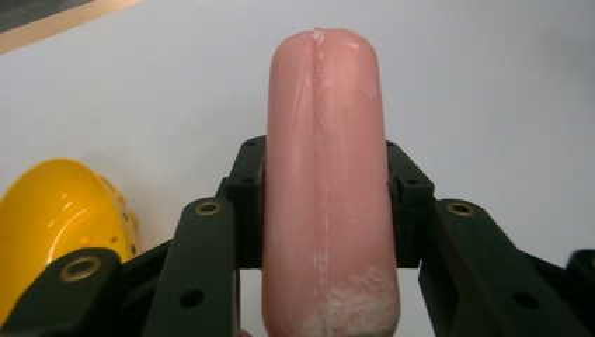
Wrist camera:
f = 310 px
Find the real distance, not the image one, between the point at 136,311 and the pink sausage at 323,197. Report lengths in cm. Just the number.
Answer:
5
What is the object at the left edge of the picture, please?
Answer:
A yellow bowl-like container
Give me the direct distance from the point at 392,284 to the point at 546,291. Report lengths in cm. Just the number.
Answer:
3
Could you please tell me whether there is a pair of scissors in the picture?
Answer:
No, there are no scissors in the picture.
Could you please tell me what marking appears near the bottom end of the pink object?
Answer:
A whitish, chalky patch
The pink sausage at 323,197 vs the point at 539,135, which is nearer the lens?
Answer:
pink sausage at 323,197
